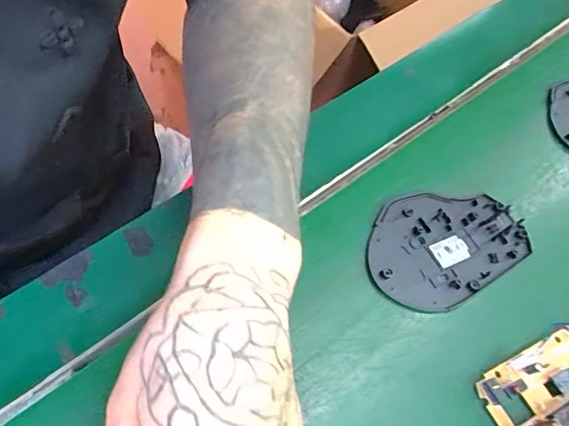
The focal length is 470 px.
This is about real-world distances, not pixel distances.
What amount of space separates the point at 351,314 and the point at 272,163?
0.110 meters

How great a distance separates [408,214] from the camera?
31.5 cm

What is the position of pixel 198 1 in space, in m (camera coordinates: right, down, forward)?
(-0.052, -0.125, 0.276)

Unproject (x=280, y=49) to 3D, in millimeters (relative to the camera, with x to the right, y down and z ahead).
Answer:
(-3, -87, 254)

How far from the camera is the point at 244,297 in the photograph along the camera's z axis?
18.1cm

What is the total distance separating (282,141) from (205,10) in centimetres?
9.7

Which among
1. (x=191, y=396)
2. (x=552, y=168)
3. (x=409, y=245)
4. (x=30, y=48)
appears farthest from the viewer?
(x=552, y=168)

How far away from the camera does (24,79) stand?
0.719ft

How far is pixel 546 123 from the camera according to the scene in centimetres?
39.6

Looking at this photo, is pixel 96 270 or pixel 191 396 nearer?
pixel 191 396

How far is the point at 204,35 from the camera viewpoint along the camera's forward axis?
0.261 m

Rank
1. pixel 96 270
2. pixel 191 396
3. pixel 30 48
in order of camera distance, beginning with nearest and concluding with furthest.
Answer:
pixel 191 396
pixel 30 48
pixel 96 270

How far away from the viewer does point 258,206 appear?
20.1 cm

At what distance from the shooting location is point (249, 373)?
6.83 inches

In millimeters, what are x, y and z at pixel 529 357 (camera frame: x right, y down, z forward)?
(136, 82, 279)

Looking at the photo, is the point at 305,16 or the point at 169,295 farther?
the point at 305,16

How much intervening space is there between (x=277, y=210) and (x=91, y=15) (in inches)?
5.33

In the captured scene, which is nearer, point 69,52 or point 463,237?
point 69,52

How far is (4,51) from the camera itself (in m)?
0.207

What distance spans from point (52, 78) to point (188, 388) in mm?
171

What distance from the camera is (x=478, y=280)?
302 mm

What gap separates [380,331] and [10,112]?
231mm

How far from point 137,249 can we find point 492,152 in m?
0.299
